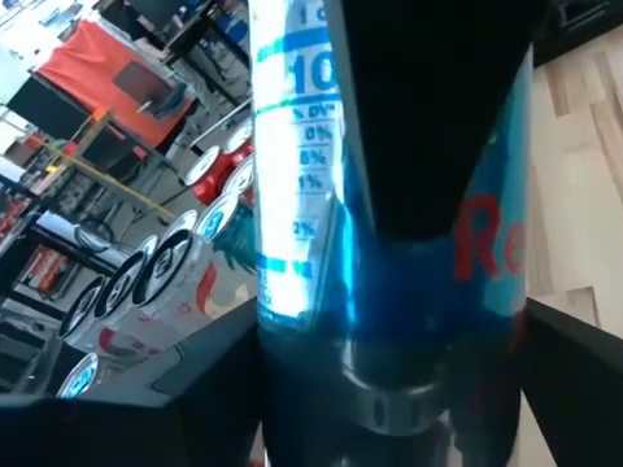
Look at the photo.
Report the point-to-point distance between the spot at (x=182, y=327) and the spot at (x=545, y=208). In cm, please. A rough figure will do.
29 cm
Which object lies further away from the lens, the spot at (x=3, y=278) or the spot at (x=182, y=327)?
the spot at (x=3, y=278)
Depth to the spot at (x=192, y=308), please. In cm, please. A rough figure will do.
25 cm
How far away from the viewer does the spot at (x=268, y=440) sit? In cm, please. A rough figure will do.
8 cm
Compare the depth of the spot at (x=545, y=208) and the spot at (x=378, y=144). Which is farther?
the spot at (x=545, y=208)
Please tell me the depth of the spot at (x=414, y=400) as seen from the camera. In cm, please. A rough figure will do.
7 cm
